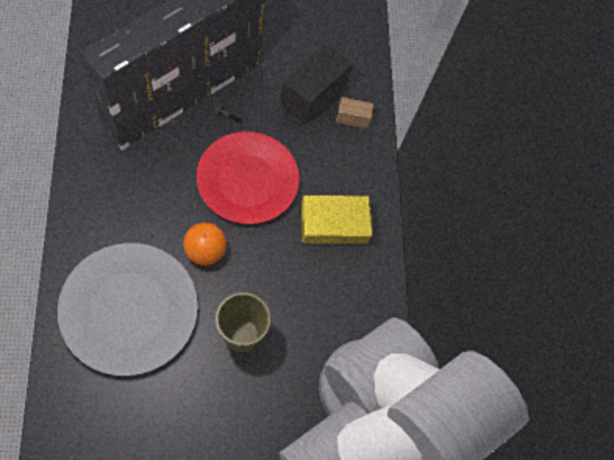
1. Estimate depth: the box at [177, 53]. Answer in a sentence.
The photo places the box at [177, 53] at a depth of 0.990 meters.
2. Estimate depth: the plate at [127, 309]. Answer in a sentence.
The photo places the plate at [127, 309] at a depth of 0.976 meters.
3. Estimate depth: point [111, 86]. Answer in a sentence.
The photo places point [111, 86] at a depth of 0.941 meters.
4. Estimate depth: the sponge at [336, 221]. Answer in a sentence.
The photo places the sponge at [336, 221] at a depth of 1.033 meters.
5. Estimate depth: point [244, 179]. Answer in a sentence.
The photo places point [244, 179] at a depth of 1.084 meters.
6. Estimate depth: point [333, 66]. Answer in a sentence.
The photo places point [333, 66] at a depth of 1.118 meters.
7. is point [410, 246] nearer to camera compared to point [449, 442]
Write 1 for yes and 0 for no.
0
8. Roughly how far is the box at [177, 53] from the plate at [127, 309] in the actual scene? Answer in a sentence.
A string stretched from the box at [177, 53] to the plate at [127, 309] would measure 0.379 meters.
